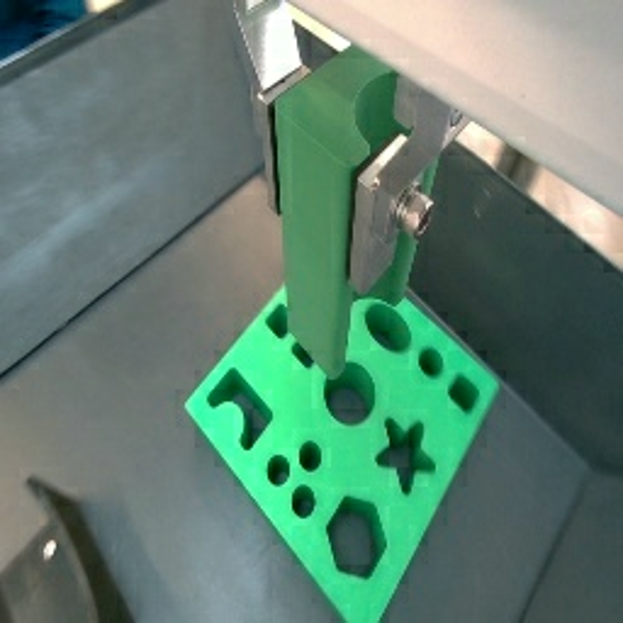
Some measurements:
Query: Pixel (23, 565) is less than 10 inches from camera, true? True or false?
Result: False.
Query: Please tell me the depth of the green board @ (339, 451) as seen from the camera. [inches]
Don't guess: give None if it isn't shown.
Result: Approximately 14.2 inches.
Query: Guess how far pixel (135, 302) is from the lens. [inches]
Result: Approximately 19.0 inches.
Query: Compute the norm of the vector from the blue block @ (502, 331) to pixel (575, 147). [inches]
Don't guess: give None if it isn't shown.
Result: None
